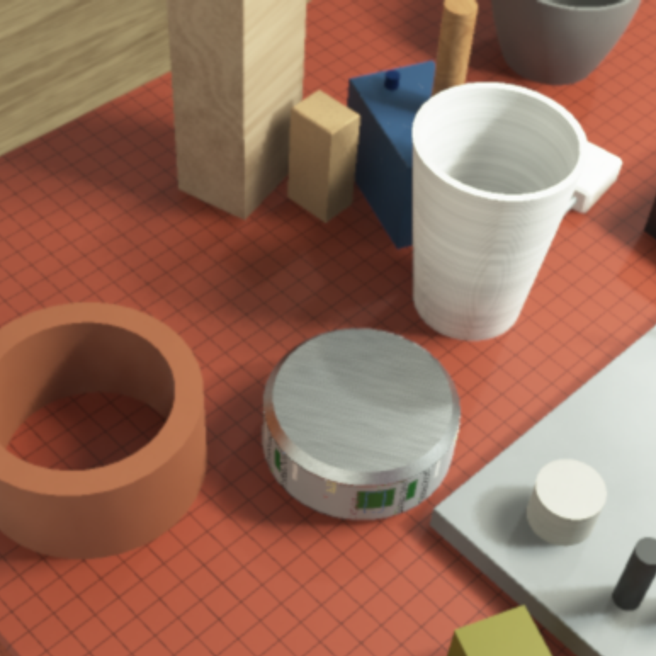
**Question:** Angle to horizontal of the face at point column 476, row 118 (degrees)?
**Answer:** 83°

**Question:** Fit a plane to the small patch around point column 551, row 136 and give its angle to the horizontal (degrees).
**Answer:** 83°

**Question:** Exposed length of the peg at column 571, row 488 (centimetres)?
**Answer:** 2.1 cm

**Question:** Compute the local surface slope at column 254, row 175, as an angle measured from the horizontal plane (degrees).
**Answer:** 90°

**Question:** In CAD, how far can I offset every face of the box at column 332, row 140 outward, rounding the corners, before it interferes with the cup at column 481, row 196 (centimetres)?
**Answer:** 5.2 cm

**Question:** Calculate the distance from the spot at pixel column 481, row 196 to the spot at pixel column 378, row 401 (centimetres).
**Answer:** 9.7 cm

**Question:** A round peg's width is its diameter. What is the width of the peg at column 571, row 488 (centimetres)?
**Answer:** 2.9 cm

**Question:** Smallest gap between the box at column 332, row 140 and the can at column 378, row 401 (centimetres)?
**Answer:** 9.8 cm

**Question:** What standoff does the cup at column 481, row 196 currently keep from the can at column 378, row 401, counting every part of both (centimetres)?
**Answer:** 3.4 cm

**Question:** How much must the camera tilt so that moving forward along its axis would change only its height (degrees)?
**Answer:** 41°

